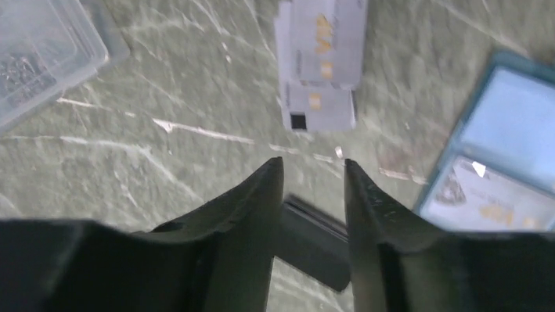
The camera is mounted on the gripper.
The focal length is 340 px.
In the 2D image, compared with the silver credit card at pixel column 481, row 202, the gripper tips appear higher.
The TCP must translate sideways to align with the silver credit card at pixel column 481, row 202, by 5.2 inches right.
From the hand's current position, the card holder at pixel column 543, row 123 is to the right.
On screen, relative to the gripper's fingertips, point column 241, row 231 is lower.
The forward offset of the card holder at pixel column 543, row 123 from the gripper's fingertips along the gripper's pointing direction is 2.9 inches.
